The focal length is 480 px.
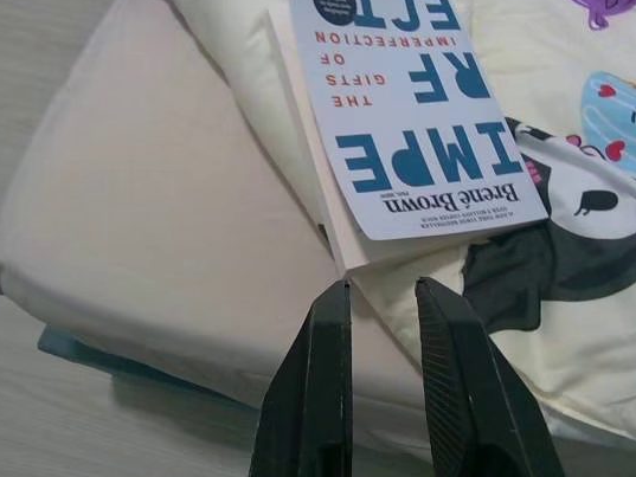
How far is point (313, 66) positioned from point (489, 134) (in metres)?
0.124

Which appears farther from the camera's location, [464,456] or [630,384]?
[630,384]

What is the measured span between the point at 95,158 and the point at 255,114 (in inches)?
5.57

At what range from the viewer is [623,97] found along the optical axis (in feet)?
1.107

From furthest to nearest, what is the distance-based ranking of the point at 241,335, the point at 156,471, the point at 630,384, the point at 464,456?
the point at 156,471
the point at 241,335
the point at 630,384
the point at 464,456

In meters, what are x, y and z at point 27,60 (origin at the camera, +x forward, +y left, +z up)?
(0.985, 0.583, 0.358)

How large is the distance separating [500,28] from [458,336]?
371 mm

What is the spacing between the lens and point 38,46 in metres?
0.999

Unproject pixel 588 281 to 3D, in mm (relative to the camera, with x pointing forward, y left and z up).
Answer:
(280, -161, -25)

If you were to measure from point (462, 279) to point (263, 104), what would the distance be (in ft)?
0.604

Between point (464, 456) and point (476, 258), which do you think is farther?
point (476, 258)

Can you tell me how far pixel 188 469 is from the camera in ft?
2.209

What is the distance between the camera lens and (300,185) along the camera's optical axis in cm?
33.6

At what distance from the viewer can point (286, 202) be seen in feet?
1.215

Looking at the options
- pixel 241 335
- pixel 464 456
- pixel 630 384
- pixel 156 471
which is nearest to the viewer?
pixel 464 456

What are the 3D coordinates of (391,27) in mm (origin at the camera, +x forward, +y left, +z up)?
(329, -51, 145)

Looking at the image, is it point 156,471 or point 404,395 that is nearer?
point 404,395

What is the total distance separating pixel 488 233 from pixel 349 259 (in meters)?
0.087

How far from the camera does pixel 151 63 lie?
1.422 feet

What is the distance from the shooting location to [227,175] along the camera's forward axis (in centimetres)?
38.3

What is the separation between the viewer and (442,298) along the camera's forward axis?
0.097 metres

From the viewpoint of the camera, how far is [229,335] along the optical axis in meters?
0.336

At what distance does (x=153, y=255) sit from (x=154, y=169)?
7.4 cm
